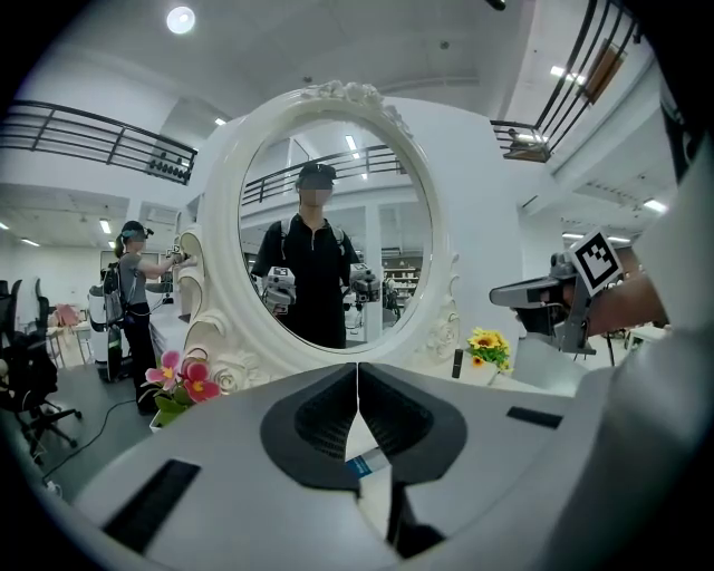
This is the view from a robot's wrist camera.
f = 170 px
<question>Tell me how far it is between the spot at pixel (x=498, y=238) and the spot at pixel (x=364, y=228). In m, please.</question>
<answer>approx. 2.340 m</answer>
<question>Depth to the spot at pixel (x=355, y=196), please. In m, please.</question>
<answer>approx. 2.774 m</answer>
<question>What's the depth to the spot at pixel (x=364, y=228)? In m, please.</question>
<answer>approx. 2.766 m</answer>
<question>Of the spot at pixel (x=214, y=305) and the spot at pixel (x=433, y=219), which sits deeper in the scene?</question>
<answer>the spot at pixel (x=433, y=219)</answer>
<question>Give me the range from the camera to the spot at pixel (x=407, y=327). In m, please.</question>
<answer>approx. 0.387 m</answer>
